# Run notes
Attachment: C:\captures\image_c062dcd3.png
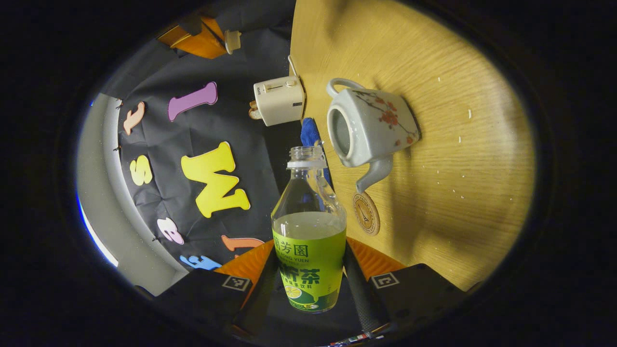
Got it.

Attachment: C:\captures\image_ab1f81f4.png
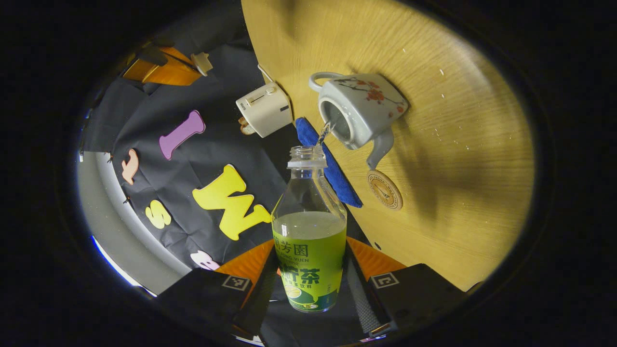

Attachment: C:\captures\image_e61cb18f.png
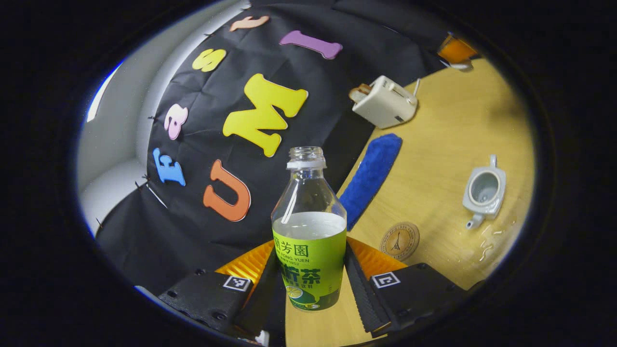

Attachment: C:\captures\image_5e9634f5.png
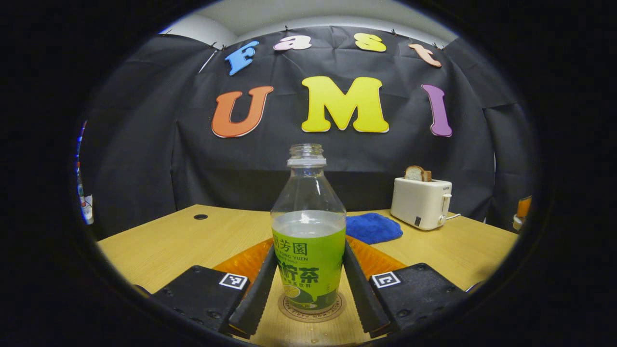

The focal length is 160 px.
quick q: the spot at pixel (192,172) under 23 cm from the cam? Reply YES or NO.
NO
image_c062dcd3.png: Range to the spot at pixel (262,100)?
35.6 cm from the camera.
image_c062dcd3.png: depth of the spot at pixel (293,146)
Maybe 57.0 cm.
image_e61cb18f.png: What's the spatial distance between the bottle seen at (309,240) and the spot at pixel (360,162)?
approx 50.1 cm
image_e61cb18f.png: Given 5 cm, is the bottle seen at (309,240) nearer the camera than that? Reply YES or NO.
NO
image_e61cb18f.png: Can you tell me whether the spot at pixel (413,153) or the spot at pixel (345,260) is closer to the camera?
Should be the spot at pixel (345,260).
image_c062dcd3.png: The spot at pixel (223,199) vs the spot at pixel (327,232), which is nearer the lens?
The nearer one is the spot at pixel (327,232).
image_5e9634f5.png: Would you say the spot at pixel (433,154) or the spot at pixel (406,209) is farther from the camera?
The spot at pixel (433,154).
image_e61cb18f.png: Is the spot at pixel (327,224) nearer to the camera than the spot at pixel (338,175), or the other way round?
Going with the spot at pixel (327,224).
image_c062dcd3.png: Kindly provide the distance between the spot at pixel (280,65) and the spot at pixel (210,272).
I'd say 71.0 cm.
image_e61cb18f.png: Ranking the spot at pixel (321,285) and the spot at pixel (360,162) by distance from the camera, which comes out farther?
It would be the spot at pixel (360,162).
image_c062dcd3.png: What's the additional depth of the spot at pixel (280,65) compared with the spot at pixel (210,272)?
That's about 40.4 cm.
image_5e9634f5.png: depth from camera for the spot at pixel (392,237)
The camera is 29.4 cm from the spot at pixel (392,237).
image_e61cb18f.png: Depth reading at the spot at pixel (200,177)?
60.3 cm, roughly.
